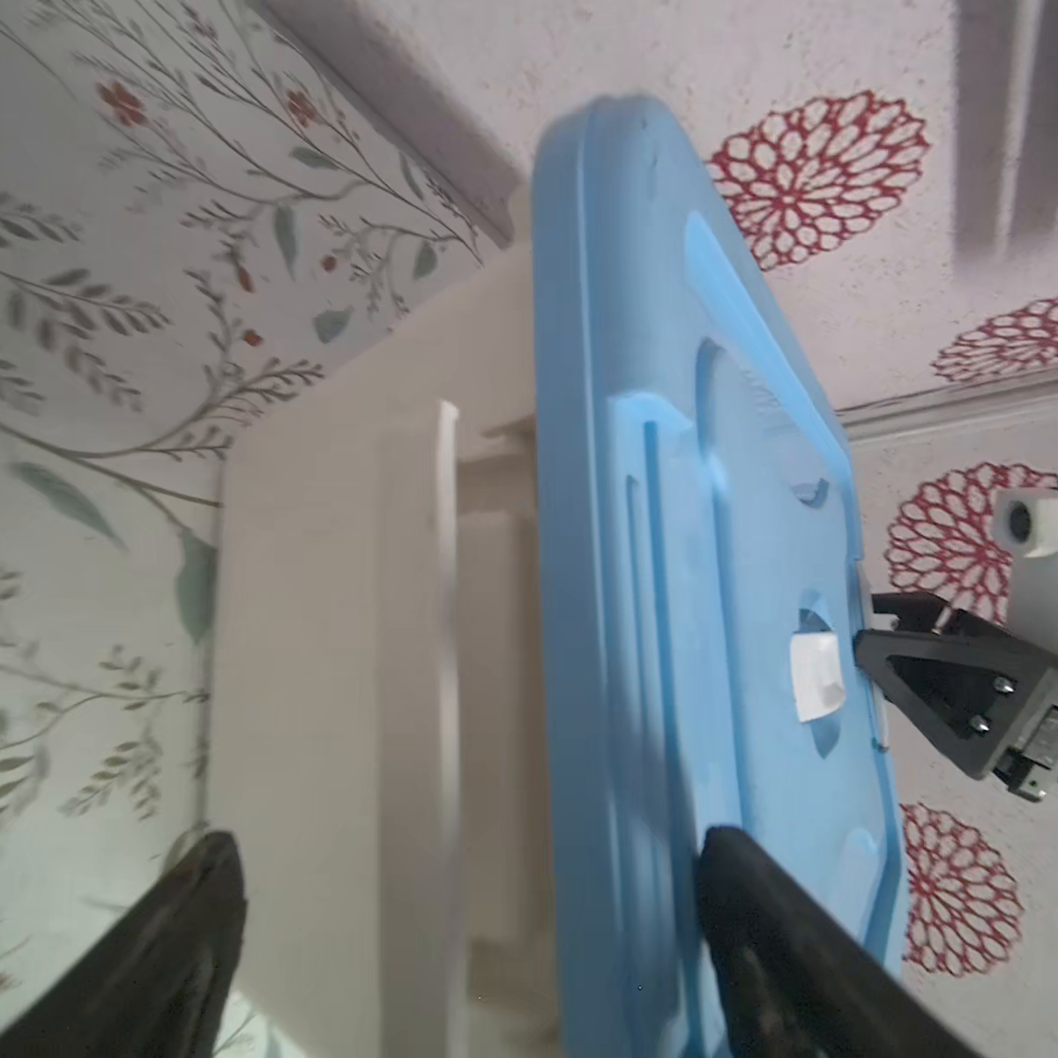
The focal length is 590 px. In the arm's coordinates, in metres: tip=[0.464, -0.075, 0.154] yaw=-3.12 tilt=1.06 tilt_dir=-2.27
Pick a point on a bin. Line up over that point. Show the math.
Bin: at (607, 368)
Where the gripper would land: (473, 866)
Error right in the picture ≈ -0.002 m
Error up in the picture ≈ 0.070 m
Picture right, in the arm's axes = (cos(yaw), sin(yaw)) = (cos(-3.12), sin(-3.12)) = (-1.000, -0.022)
Picture up, in the arm's axes = (-sin(yaw), cos(yaw)) = (0.022, -1.000)
Move = error right × picture right + error up × picture up = -0.002 × (-1.000, -0.022) + 0.070 × (0.022, -1.000) = (0.004, -0.070) m
Goal = tip + move = (0.464, -0.075) + (0.004, -0.070) = (0.468, -0.145) m
Distance to move = √(0.004² + (-0.070)²) = 0.070 m
Lined up already (within 0.02 m)? 0.070 ≥ 0.02, so no
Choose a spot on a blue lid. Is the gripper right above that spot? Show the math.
Blue lid: at (701, 541)
Where the gripper would land: (473, 866)
Error right in the picture ≈ 0.030 m
Error up in the picture ≈ 0.050 m
Picture right, in the arm's axes = (cos(yaw), sin(yaw)) = (cos(-3.12), sin(-3.12)) = (-1.000, -0.022)
Picture up, in the arm's axes = (-sin(yaw), cos(yaw)) = (0.022, -1.000)
Move = error right × picture right + error up × picture up = 0.030 × (-1.000, -0.022) + 0.050 × (0.022, -1.000) = (-0.029, -0.051) m
Goal = tip + move = (0.464, -0.075) + (-0.029, -0.051) = (0.435, -0.126) m
Distance to move = √((-0.029)² + (-0.051)²) = 0.059 m
Lined up (within 0.02 m)? 0.059 ≥ 0.02, so no
